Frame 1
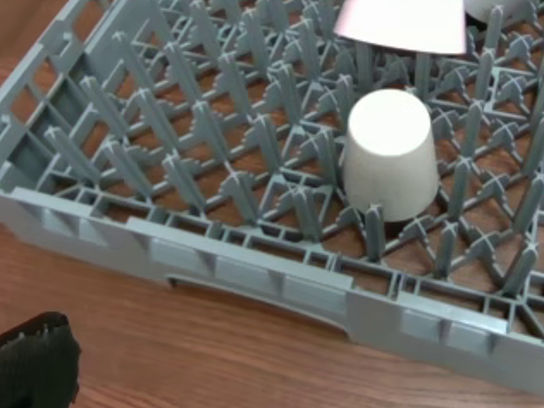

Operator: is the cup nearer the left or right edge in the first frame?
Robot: Right
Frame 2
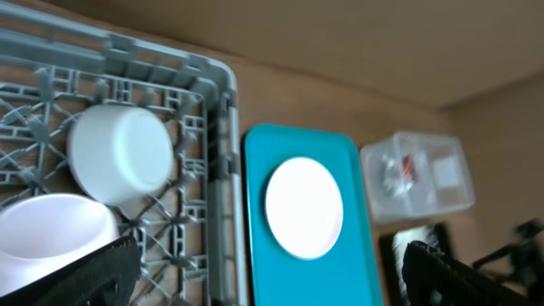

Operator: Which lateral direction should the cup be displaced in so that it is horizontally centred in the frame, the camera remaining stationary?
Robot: Right
